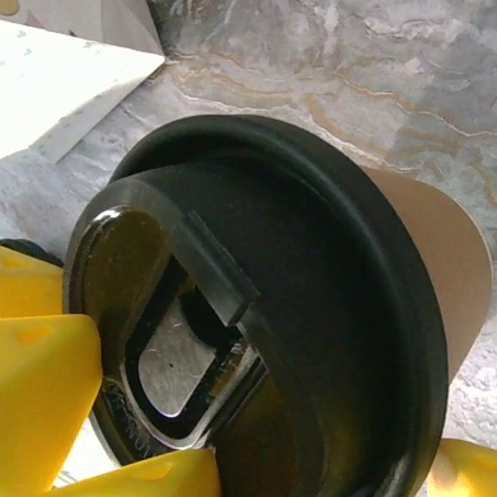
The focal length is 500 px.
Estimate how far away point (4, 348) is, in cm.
8.5
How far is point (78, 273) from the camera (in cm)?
10.4
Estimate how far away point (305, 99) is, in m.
0.18
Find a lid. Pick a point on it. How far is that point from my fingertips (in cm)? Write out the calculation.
Where the fingertips would meet: at (322, 465), depth ≈ 9.3 cm
Lid: at (289, 341), depth ≈ 7.1 cm
Ahead = object depth − fingertip depth = 7.1 − 9.3 = -2.2 cm
Right of the fingertips ≈ -0.5 cm
Down from the fingertips ≈ -2.6 cm
Total distance = √(ahead² + right² + down²) = √((-2.2)² + (-0.5)² + (-2.6)²) = 3.4 cm
